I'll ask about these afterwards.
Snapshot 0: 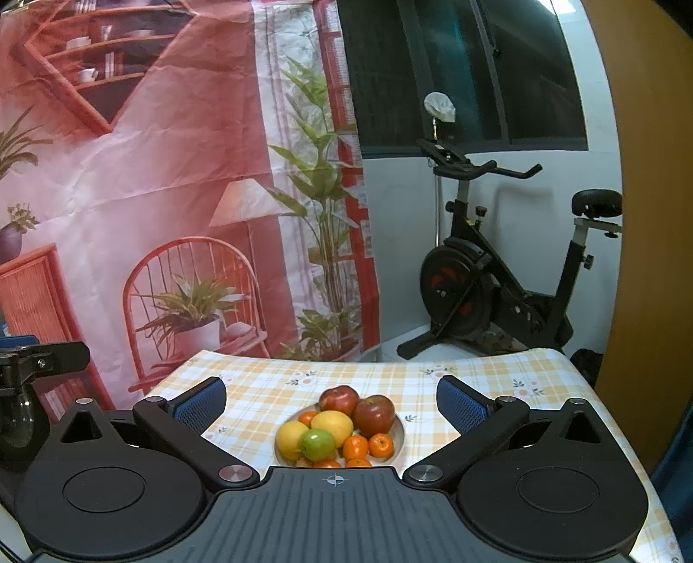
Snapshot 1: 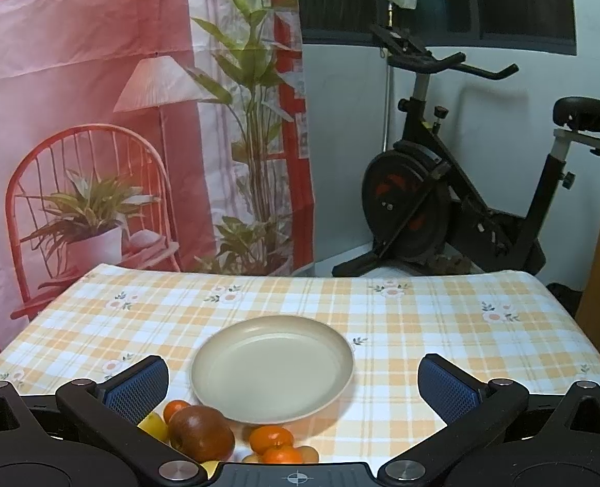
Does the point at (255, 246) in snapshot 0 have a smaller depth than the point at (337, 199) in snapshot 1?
Yep.
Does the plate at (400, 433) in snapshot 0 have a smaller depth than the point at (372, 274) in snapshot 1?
Yep.
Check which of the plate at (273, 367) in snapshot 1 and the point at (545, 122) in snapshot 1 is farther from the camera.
point at (545, 122) in snapshot 1
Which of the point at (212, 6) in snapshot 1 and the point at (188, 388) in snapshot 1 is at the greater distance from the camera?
point at (212, 6) in snapshot 1
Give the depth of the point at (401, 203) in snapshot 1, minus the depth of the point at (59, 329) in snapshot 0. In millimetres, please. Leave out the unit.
936
